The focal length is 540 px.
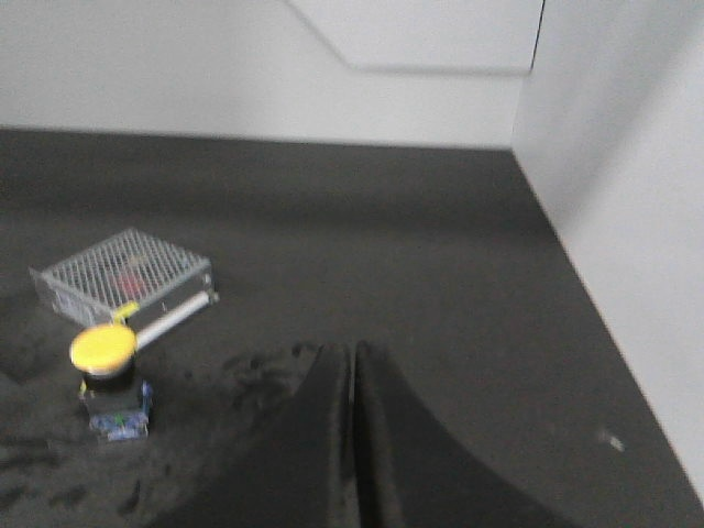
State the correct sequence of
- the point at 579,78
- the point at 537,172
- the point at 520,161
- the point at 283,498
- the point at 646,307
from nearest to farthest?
the point at 283,498 < the point at 646,307 < the point at 579,78 < the point at 537,172 < the point at 520,161

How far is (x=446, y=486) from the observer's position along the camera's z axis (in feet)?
0.220

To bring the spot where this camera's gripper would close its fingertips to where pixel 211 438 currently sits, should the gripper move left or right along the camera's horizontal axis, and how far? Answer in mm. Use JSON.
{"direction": "left", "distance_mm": 97}

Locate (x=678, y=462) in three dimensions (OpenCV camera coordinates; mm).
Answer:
(219, 145, 367)

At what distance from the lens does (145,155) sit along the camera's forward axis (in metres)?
0.824

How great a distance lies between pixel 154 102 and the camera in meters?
0.887

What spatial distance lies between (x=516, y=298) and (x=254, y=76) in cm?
54.9

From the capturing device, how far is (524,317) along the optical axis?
1.644ft

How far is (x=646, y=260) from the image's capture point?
1.412 feet

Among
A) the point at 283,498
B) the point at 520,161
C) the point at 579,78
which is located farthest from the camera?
the point at 520,161

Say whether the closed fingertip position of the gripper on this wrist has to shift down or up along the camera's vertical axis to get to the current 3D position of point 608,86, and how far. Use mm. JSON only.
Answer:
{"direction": "up", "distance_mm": 181}

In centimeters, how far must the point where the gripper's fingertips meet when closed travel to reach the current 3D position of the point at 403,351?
34.6

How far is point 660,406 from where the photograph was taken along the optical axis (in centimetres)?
39.7

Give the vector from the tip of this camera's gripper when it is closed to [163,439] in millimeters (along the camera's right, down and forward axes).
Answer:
(-129, 103, 257)

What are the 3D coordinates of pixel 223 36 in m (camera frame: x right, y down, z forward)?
(-0.190, -0.315, 0.819)

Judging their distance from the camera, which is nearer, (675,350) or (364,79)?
(675,350)

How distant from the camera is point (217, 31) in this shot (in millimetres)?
816

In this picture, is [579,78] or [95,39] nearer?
[579,78]

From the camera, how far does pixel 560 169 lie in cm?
63.7

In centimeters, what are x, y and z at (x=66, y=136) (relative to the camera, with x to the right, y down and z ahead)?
(-46.1, -17.8, 88.9)

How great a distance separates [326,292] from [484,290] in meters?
0.156

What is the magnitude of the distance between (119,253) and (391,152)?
1.556 feet

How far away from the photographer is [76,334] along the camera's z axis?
1.537 ft

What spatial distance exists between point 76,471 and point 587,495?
32.7cm

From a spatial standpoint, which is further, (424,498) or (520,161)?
(520,161)

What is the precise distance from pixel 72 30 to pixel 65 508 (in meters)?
0.739

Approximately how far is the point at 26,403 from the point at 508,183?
0.617 meters
